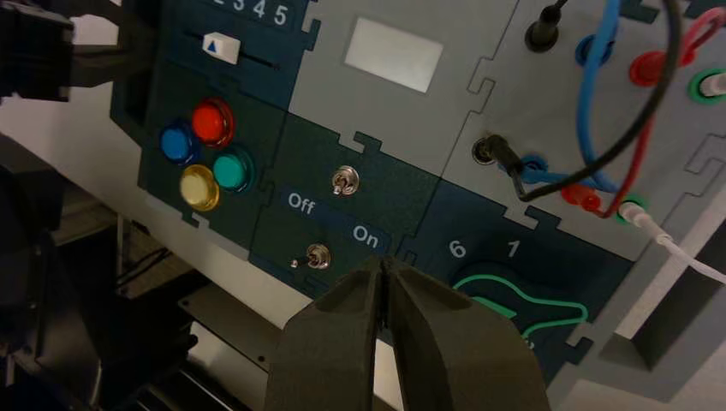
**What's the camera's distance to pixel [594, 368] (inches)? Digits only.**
7.3

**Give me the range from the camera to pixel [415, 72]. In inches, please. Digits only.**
7.3

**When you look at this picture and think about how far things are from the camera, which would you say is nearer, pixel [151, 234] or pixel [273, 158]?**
pixel [273, 158]

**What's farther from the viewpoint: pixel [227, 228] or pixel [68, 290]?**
pixel [68, 290]

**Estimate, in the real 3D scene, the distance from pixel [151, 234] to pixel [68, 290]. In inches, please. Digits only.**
4.0

